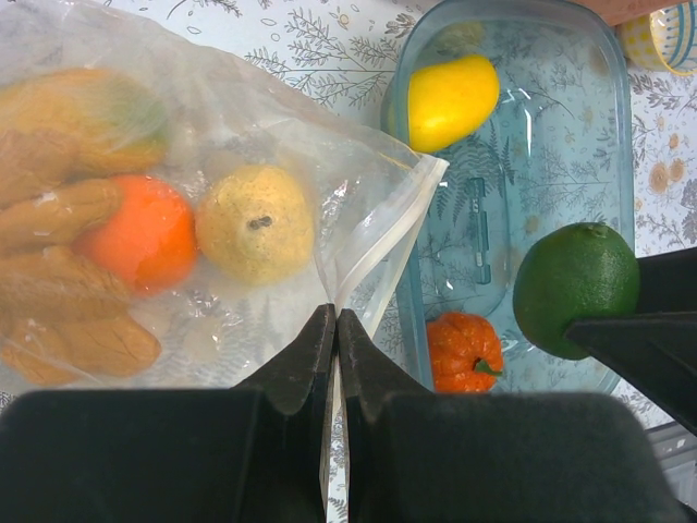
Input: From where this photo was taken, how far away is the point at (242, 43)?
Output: Somewhere near 31.0 cm.
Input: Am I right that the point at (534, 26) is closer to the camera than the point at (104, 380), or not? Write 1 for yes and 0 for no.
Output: 0
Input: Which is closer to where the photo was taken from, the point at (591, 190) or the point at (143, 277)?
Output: That's the point at (143, 277).
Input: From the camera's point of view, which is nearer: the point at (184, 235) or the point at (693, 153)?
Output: Going with the point at (184, 235).
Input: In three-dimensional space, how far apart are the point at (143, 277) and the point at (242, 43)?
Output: The distance is about 18.7 cm.
